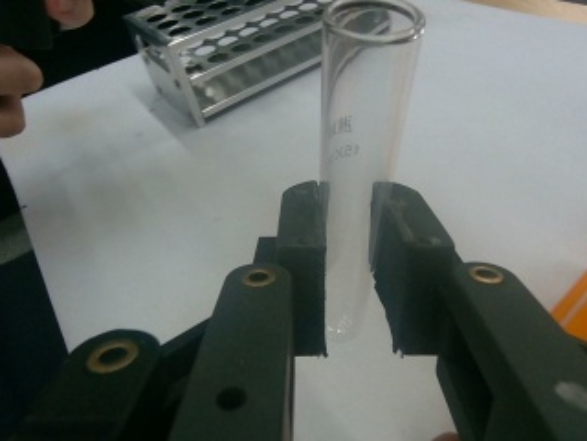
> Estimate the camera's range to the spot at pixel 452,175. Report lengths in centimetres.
about 25.4 centimetres
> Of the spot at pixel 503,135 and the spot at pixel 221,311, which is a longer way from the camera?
the spot at pixel 503,135
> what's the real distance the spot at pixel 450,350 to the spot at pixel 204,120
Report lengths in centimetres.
about 32.1 centimetres
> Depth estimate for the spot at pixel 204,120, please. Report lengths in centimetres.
about 35.5 centimetres
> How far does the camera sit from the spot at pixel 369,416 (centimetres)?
about 16.4 centimetres
